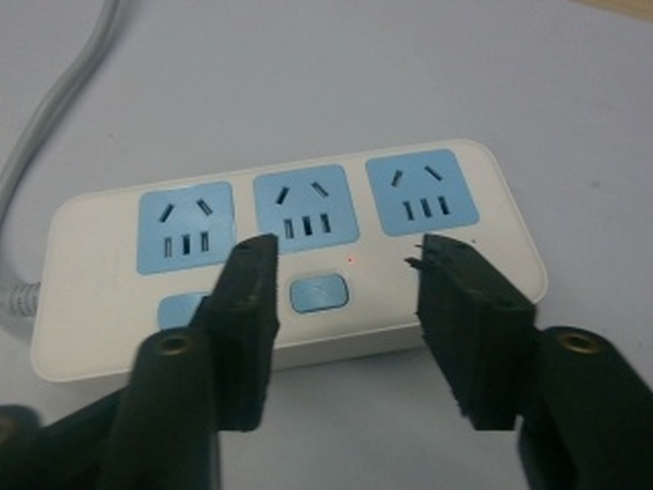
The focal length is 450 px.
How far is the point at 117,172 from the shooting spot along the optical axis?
0.669 feet

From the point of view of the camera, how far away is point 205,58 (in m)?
0.242

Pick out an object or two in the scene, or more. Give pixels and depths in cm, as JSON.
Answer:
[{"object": "blue switch button", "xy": [317, 295], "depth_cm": 14.1}, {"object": "power strip", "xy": [103, 307], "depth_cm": 14.0}]

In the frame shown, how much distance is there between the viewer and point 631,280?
17.5cm

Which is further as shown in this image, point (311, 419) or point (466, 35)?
point (466, 35)

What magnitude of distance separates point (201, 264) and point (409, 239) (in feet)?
0.229

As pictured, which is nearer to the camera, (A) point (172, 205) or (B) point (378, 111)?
(A) point (172, 205)

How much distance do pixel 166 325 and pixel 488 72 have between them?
20.1 cm

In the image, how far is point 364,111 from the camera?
220 millimetres

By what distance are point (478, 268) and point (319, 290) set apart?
0.207 feet

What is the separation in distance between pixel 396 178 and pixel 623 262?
98 millimetres

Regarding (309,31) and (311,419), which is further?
(309,31)

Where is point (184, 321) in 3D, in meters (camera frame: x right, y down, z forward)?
(-0.044, 0.024, 0.136)

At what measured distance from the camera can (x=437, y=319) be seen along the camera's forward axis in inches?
3.63

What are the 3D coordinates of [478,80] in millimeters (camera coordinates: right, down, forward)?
(78, -84, 230)

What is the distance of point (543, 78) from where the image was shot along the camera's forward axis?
0.754 feet

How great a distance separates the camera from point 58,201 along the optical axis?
196mm

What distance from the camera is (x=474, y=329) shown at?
77 mm
